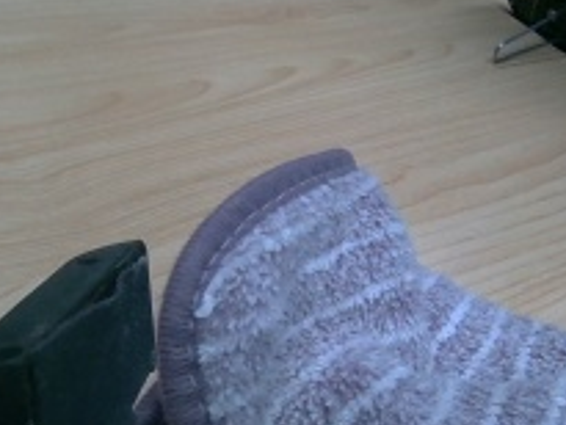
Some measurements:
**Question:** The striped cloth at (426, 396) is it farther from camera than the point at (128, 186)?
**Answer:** no

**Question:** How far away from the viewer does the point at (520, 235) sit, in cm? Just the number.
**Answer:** 24.3

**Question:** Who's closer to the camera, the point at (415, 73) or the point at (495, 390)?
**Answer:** point at (495, 390)

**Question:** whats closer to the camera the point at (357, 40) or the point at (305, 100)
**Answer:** point at (305, 100)

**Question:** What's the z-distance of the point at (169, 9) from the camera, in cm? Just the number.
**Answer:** 34.5

